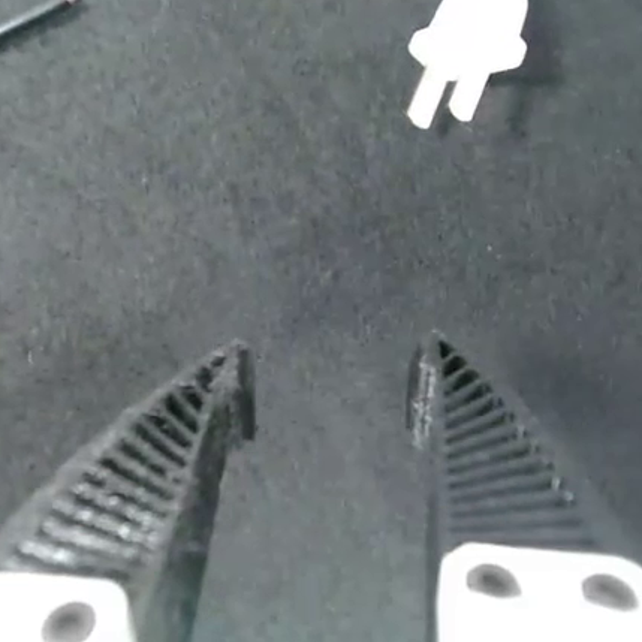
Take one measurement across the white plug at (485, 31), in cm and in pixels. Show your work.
Actual size ~ 2.1 cm
Edge pixels: (443, 1), (523, 59)
Apparent size = sqrt((523 - 443)**2 + (59 - 1)**2) = 99 px
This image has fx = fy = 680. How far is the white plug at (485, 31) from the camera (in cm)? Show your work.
Distance = focal length * actual size / apparent size = 680 * 2.1 / 99 = 14.4 cm
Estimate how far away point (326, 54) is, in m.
0.15
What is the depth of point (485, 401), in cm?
11.1
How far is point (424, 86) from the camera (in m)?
0.15
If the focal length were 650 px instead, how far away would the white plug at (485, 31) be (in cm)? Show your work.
Distance = focal length * actual size / apparent size = 650 * 2.1 / 99 = 13.8 cm
